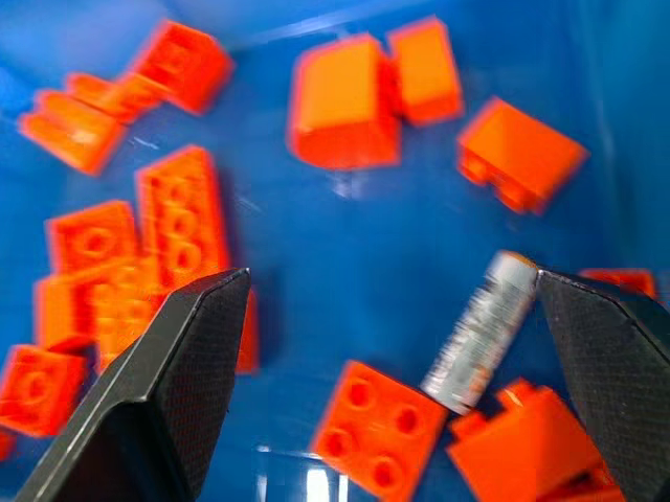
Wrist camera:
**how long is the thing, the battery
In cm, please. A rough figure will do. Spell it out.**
Five centimetres

